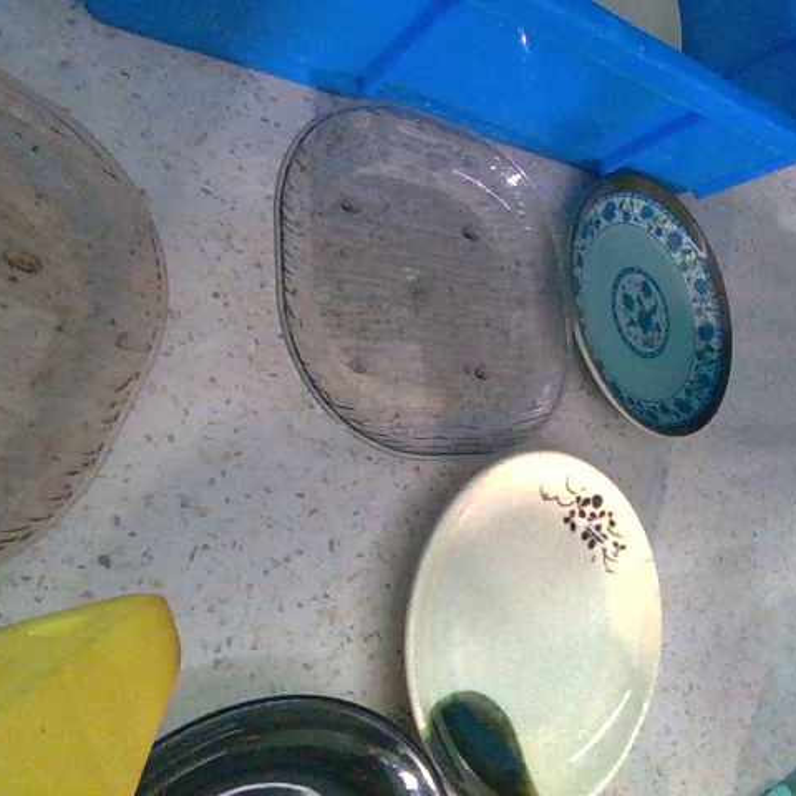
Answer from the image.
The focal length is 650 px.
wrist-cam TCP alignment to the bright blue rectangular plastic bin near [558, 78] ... Right 24 mm / up 69 mm.
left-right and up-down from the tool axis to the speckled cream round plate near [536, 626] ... Right 19 mm / down 153 mm.
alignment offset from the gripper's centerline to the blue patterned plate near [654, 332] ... Right 92 mm / down 66 mm.
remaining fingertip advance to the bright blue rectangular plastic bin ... 226 mm.
